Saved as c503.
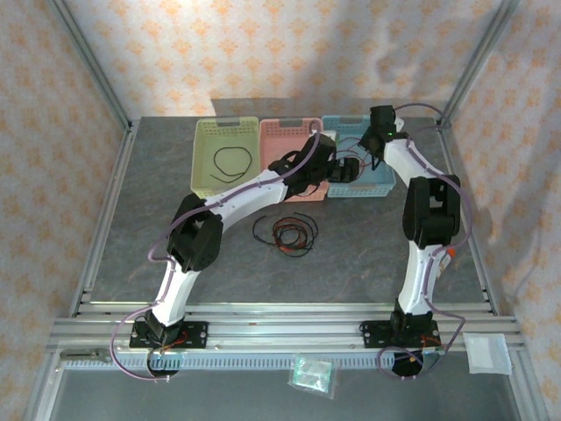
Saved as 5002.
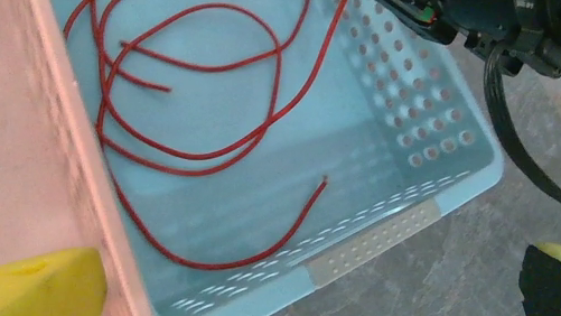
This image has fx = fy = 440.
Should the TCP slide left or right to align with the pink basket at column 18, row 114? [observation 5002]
left
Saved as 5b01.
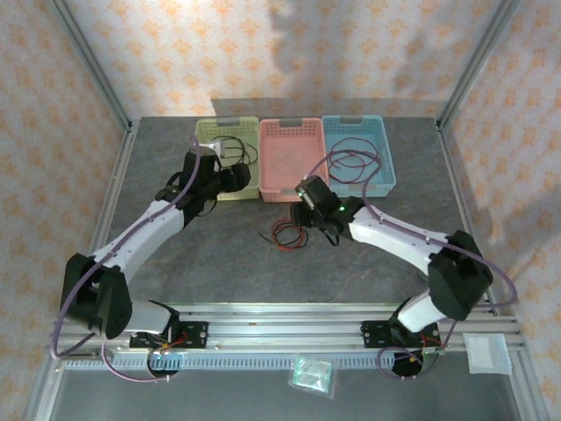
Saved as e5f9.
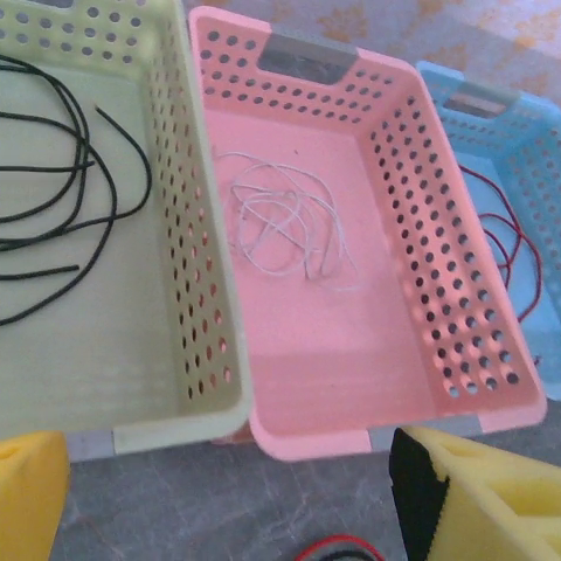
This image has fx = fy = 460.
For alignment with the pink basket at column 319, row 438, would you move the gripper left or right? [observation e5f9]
right
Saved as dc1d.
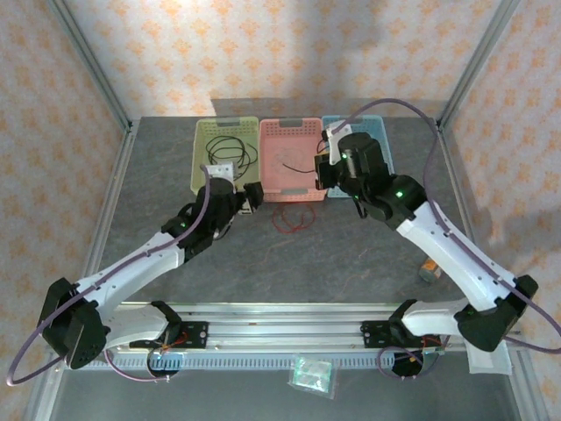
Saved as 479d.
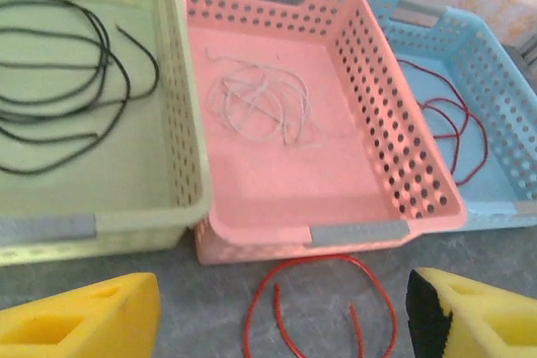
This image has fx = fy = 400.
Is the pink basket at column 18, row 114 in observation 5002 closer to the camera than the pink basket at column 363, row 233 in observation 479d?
yes
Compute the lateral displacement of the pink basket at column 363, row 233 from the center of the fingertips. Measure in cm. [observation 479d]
right: 5.5
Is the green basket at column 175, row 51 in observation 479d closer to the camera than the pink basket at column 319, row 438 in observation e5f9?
no
